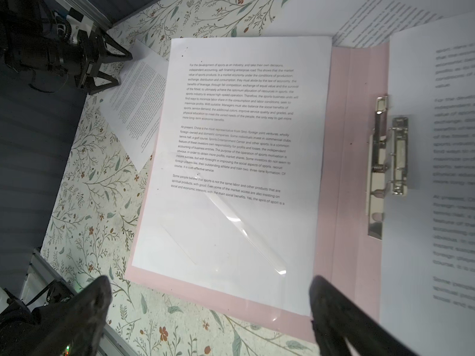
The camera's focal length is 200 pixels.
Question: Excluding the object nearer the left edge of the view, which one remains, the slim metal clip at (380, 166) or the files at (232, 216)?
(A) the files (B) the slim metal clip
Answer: B

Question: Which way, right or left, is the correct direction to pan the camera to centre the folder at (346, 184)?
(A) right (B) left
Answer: A

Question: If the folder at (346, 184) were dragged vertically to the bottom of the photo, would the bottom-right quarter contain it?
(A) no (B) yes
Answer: B

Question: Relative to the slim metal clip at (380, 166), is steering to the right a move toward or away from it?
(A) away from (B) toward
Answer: B

